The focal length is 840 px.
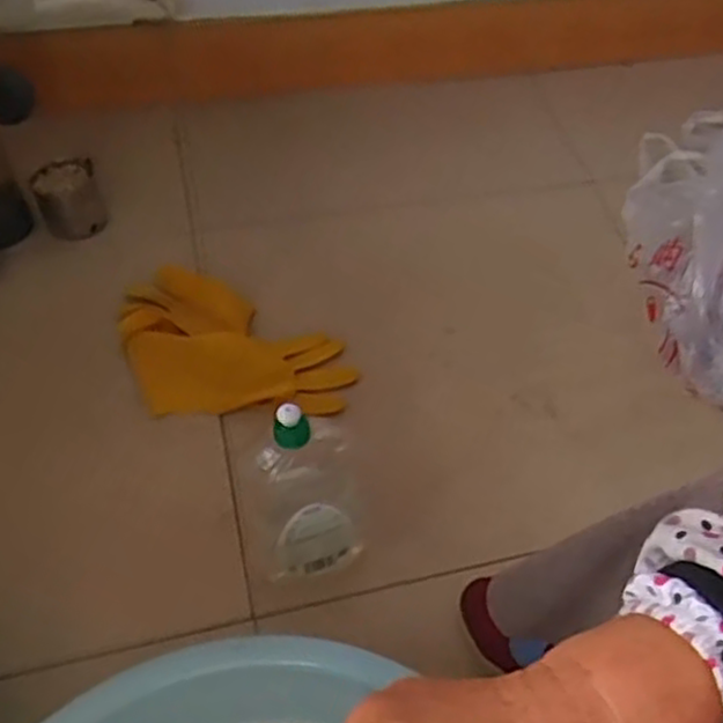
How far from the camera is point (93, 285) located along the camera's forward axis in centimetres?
131.7

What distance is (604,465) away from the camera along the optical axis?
3.224 ft

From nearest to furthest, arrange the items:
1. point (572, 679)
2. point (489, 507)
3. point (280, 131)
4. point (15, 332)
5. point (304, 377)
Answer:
point (572, 679)
point (489, 507)
point (304, 377)
point (15, 332)
point (280, 131)

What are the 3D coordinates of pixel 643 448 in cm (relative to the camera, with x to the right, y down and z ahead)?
(34.9, 10.7, 99.5)

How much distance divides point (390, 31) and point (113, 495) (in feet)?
3.116

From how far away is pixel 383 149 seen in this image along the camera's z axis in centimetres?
155.9

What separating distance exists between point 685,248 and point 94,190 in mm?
835

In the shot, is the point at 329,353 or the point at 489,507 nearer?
the point at 489,507

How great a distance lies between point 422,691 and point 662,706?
0.083m

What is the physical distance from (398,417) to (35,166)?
69.1 centimetres

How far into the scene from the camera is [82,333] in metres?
1.323

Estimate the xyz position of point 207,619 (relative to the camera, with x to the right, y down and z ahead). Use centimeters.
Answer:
(-16.0, 27.3, 88.5)

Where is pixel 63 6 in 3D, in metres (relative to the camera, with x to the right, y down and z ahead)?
(-0.474, -0.569, 1.484)

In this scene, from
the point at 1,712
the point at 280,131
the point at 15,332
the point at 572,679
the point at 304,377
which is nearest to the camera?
the point at 572,679

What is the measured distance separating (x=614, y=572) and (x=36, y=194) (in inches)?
40.59

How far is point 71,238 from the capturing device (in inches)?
51.36

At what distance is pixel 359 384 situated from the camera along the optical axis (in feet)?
3.530

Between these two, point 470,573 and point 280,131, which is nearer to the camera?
point 470,573

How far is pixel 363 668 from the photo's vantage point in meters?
0.651

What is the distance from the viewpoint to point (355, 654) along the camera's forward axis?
65.2cm

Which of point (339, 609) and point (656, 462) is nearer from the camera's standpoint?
point (339, 609)

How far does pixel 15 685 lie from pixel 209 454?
1.026 ft

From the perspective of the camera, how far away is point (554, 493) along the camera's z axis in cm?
95.7
